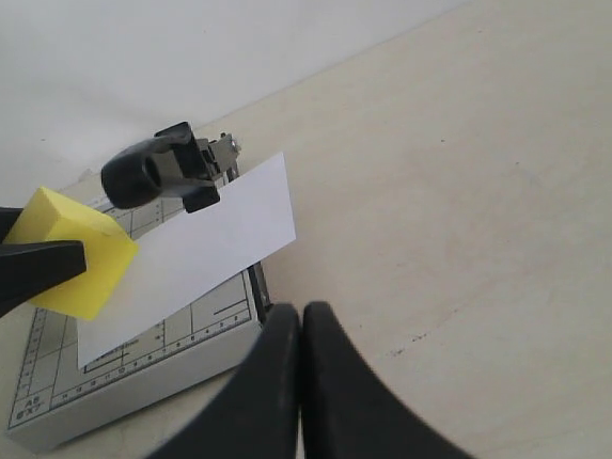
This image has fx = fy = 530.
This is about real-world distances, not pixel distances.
| range the spot at (336, 297) to the spot at (241, 35) | 34.2 centimetres |
| camera range to the spot at (72, 31) | 52.9 centimetres |
| the spot at (336, 297) observed depth | 36.5 centimetres |
| measured depth of the spot at (430, 249) | 36.4 centimetres |
| the spot at (166, 62) range from camera | 56.9 centimetres |
| Euclidean distance the spot at (72, 31) to the spot at (56, 130) | 11.9 centimetres |
| viewer distance to the spot at (241, 35) | 56.8 centimetres |
